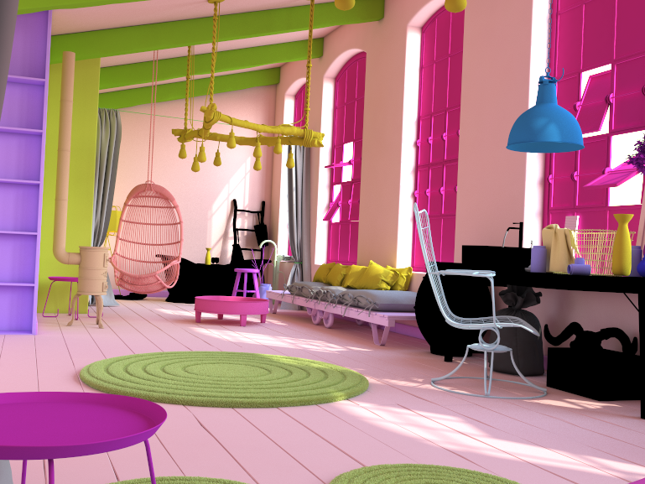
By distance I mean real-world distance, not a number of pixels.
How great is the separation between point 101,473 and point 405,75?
689 cm

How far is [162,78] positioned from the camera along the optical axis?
33.8ft

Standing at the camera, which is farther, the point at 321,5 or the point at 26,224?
the point at 321,5

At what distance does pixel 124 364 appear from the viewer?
496cm

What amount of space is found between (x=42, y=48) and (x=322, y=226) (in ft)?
17.3

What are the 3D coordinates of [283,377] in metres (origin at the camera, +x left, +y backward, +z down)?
(0.26, -4.85, 0.88)

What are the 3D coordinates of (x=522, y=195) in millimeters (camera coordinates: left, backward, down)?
(-1750, -6613, -404)

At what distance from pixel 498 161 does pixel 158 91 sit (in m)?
7.11

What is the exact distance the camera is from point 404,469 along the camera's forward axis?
2953mm

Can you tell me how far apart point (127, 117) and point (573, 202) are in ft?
26.9

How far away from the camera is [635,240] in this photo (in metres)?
5.70

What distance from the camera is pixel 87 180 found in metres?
8.93

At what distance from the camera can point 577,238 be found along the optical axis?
229 inches

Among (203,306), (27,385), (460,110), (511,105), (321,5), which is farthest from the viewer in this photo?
(321,5)

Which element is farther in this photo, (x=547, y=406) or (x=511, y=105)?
(x=511, y=105)

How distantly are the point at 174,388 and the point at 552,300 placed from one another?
3.37 metres

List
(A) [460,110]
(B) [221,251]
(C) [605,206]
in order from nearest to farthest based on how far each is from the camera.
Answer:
1. (C) [605,206]
2. (A) [460,110]
3. (B) [221,251]

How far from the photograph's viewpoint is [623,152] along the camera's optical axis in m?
11.3

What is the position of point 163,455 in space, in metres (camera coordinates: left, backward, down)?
(0.66, -3.04, 0.88)

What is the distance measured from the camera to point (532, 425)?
13.3 feet

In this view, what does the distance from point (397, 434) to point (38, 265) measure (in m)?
4.30

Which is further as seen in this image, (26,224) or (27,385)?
(26,224)

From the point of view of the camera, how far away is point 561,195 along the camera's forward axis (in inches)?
255
